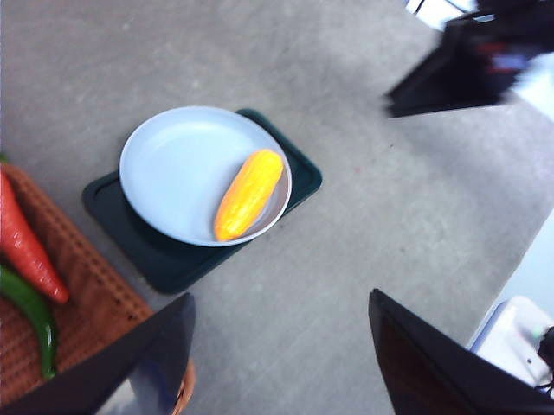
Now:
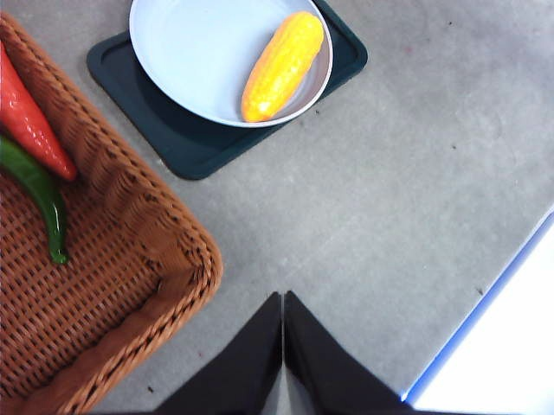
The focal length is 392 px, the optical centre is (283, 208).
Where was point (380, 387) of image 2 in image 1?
on the gripper
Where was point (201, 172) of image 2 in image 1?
[178, 286]
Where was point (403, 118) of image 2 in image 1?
[356, 227]
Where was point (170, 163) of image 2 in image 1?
[150, 280]
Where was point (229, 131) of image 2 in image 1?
[204, 249]
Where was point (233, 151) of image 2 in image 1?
[207, 266]
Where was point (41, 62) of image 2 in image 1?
[44, 207]
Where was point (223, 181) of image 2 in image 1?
[198, 294]
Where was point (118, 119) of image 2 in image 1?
[107, 245]
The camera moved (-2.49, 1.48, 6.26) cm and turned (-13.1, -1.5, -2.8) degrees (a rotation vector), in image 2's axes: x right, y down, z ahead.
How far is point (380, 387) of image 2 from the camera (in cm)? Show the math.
Same point in image 1: it moves with the camera, so can't triangulate
Depth ≈ 7.2 cm
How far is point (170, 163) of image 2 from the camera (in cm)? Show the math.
Same point in image 1: (150, 280)
Lens distortion: small
Corrected for the turn = (150, 280) rotated by (13.1, 1.5, 2.8) degrees = (162, 183)
Parallax in y = 183 - 163 = 20 px
Pixels from centre = 183 - 208 = -25 px
Depth = (focal length * move down - pixels from centre * move ahead) / parallax = (392 * 1.48 - (-25) * 6.26) / 20 = (580.16 - (-156.5)) / 20 = 736.66 / 20 = 36.8 cm
